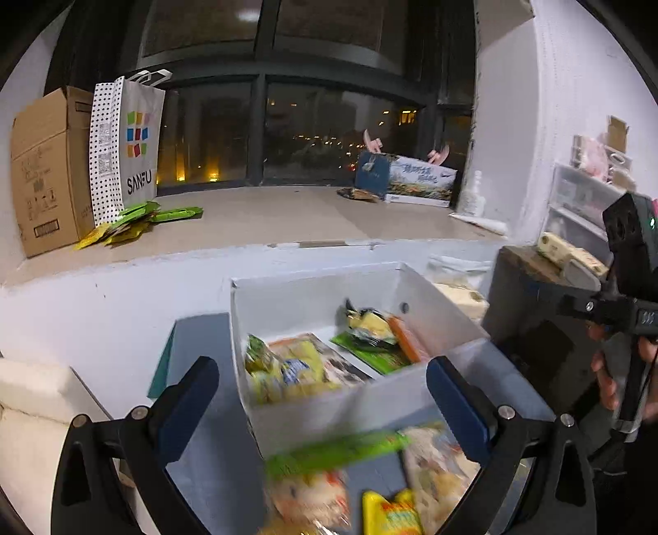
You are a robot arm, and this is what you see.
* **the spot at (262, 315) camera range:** 0.365 metres
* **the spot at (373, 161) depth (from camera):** 0.787 metres
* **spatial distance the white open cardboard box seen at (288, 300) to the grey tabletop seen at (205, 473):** 0.263 metres
